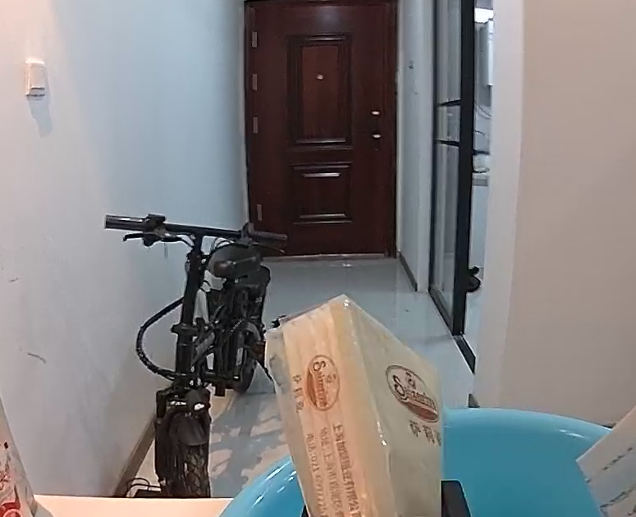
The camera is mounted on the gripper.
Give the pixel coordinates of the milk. No milk visible
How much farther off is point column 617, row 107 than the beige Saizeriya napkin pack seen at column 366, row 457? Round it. Around 4 feet
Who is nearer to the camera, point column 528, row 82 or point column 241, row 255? Point column 528, row 82
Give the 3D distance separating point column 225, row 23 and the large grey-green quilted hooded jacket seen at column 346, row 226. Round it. Can't see any large grey-green quilted hooded jacket
